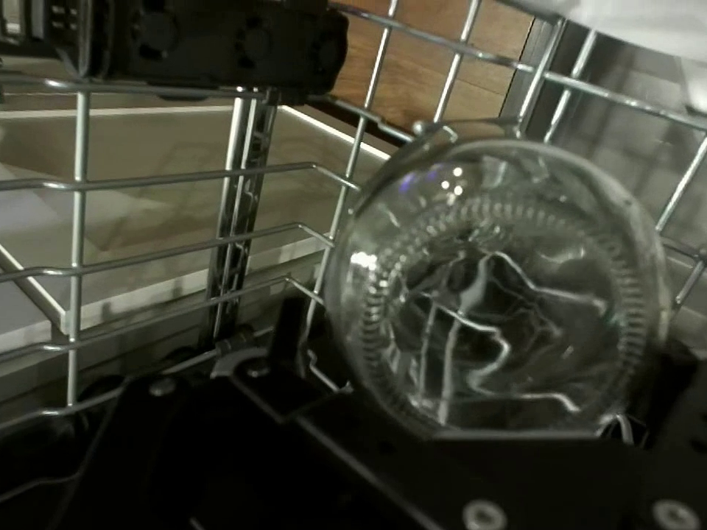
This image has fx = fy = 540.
What distance is the spot at <551, 470> from the camera at in inches? Round it. Format: JSON
=> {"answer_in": 4}
Which is closer: the spot at <178, 296>, the spot at <227, 47>? Format: JSON
=> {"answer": "spot at <227, 47>"}
Okay, how far behind the spot at <529, 269> does the spot at <86, 423> sit in inches? Round it. Format: JSON
=> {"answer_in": 6}
In this picture, how far from the camera is the spot at <577, 299> in inches? Round it. Format: JSON
=> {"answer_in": 5}
How far is it from the spot at <551, 470> over to the spot at <227, 47> in inches? Round it. Format: JSON
=> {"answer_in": 9}
